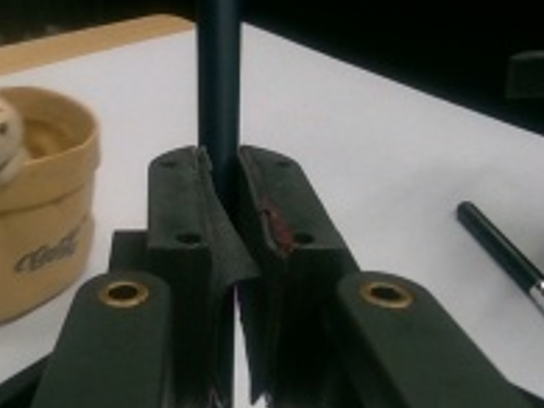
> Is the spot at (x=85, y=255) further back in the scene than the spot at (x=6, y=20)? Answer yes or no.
no
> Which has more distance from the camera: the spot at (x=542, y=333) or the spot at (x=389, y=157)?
spot at (x=389, y=157)
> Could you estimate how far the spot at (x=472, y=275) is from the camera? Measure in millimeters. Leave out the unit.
356
